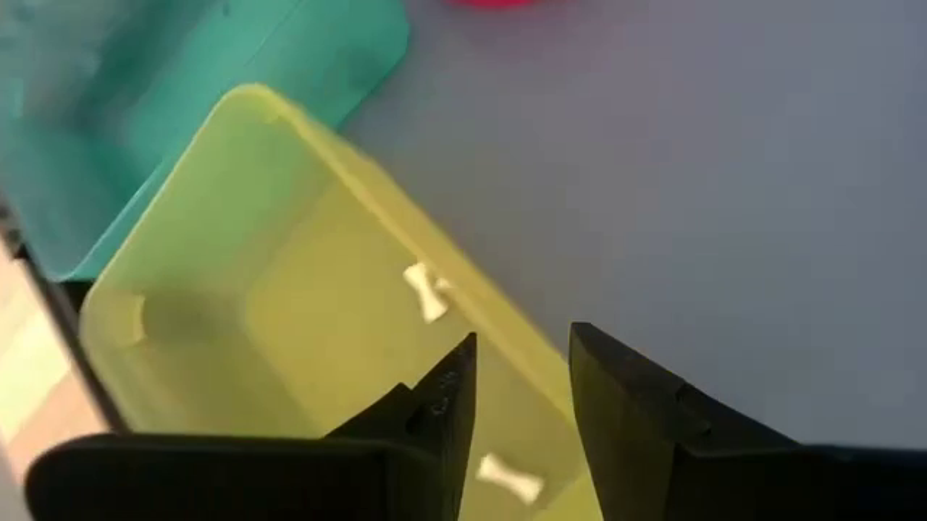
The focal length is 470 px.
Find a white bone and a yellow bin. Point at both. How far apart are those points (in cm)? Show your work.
White bone: pixel (523, 484), depth ≈ 18.4 cm
Yellow bin: pixel (255, 327), depth ≈ 23.2 cm
Offset in the image plane ≈ 13.9 cm
Depth offset = 23.2 - 18.4 = 4.8 cm
Straight-line distance = sqrt(offset in the image plane^2 + depth offset^2) = sqrt(13.9^2 + 4.8^2) = 14.7 cm
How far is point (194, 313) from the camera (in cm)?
21.9
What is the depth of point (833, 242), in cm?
15.4
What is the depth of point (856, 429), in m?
0.151
